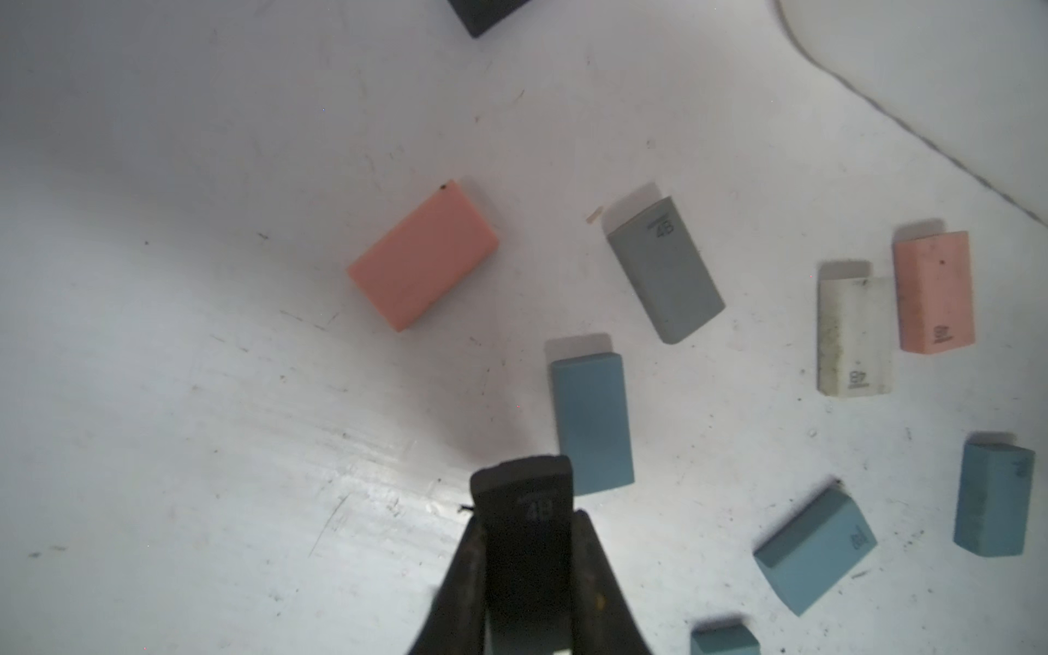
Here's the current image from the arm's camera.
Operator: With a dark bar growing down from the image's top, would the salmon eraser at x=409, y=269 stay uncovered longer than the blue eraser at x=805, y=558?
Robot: No.
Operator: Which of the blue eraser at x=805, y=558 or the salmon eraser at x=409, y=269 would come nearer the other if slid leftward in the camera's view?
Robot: The blue eraser.
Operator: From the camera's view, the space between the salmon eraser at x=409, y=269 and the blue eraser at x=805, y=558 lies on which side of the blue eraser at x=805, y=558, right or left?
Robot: Left.
